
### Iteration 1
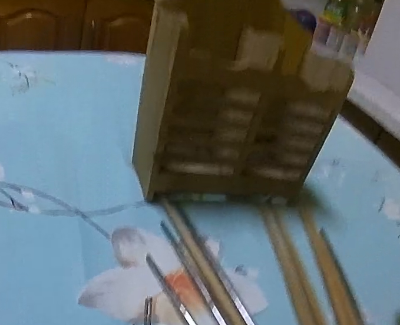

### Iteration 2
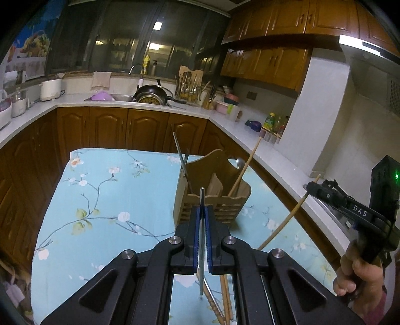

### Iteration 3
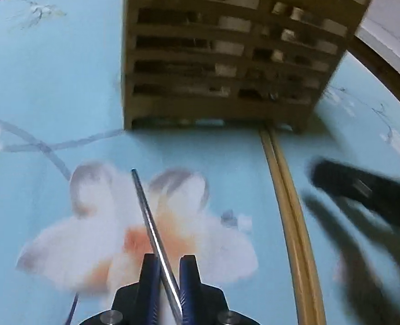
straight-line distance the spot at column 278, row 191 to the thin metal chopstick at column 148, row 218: 7.8 cm
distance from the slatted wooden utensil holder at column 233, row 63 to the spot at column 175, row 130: 5.6 cm
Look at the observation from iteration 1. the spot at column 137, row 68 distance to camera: 50.8 cm
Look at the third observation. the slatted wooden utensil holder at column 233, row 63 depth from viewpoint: 14.8 cm
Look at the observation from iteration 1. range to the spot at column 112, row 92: 41.8 cm
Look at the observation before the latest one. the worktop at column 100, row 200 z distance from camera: 32.6 cm
